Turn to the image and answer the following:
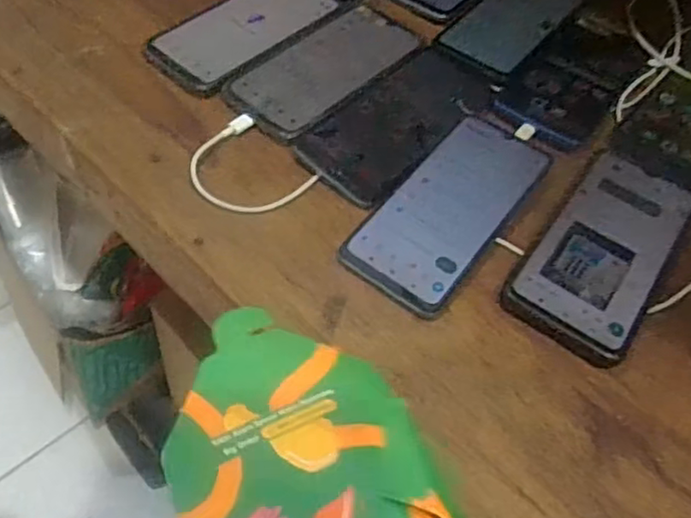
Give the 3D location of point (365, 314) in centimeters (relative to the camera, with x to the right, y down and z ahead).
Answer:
(1.2, 3.4, 40.4)

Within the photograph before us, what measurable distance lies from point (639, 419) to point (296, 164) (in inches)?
10.61

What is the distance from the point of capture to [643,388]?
404 mm

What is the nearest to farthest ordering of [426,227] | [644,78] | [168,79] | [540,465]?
[540,465], [426,227], [168,79], [644,78]

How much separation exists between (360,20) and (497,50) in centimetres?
11.9

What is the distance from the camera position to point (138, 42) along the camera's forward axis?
535 millimetres

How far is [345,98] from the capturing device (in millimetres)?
505

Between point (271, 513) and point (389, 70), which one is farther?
point (389, 70)

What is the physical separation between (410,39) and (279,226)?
8.90 inches

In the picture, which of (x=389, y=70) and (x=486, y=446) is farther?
(x=389, y=70)

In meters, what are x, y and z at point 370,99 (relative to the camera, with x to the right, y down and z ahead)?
(0.019, -0.123, 0.505)

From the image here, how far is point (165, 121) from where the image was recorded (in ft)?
1.591

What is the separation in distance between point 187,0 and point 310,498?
0.478 m

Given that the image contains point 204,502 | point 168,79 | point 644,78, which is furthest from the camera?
point 644,78

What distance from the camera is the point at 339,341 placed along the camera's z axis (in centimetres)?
39.3

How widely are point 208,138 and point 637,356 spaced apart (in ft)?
1.050

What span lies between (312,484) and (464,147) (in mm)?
309

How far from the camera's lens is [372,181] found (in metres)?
0.462

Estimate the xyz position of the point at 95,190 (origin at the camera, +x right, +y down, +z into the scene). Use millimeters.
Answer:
(-188, -52, 477)

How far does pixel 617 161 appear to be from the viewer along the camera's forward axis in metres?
0.494

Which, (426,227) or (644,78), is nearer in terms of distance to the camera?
(426,227)

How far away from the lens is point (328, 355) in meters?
0.275

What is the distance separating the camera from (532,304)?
414mm
